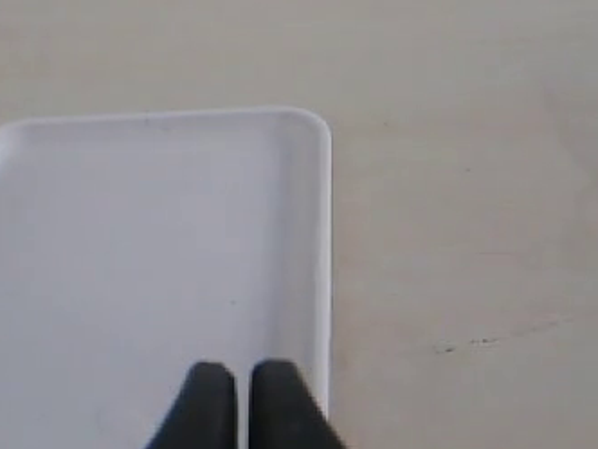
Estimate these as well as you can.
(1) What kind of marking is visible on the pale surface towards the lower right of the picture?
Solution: A thin, broken dark line
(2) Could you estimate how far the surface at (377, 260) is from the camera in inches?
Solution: It's 14.9in away.
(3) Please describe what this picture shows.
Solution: The picture shows a shallow white tray with rounded corners resting on a pale beige surface, with the dark tips of a gripper visible at the bottom edge.
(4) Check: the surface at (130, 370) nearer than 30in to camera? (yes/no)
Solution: Yes
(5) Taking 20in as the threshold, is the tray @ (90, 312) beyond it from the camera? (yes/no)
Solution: No
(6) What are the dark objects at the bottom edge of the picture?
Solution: They are the two fingers of the gripper.
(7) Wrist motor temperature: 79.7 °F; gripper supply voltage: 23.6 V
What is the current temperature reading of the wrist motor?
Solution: The wrist motor temperature is 79.7 °F.
